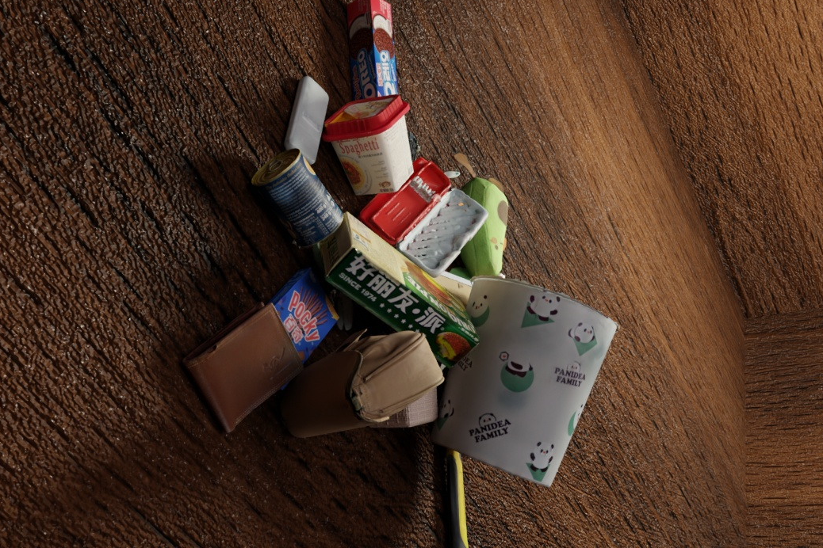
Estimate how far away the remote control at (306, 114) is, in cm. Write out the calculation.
Edges: (307, 75), (311, 164)
Physical size across the line of sight ~ 12.8 cm
Apparent size = sqrt((311 - 307)**2 + (164 - 75)**2) = 89 px
Focal length ~ 730 px
Depth = focal length * physical size / apparent size = 730 * 12.8 / 89 = 105.0 cm
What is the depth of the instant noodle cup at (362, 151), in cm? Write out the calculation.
Edges: (366, 98), (366, 195)
Physical size across the line of sight ~ 14.7 cm
Apparent size = 195 - 98 = 97 px
Depth = focal length * physical size / apparent size = 730 * 14.7 / 97 = 110.6 cm
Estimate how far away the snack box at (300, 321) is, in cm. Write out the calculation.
Edges: (308, 268), (303, 363)
Physical size across the line of sight ~ 12.1 cm
Apparent size = sqrt((308 - 303)**2 + (363 - 268)**2) = 95 px
Depth = focal length * physical size / apparent size = 730 * 12.1 / 95 = 93.0 cm
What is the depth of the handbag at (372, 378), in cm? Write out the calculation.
Edges: (282, 395), (443, 378)
Physical size across the line of sight ~ 19.6 cm
Apparent size = sqrt((443 - 282)**2 + (395 - 378)**2) = 162 px
Depth = focal length * physical size / apparent size = 730 * 19.6 / 162 = 88.3 cm
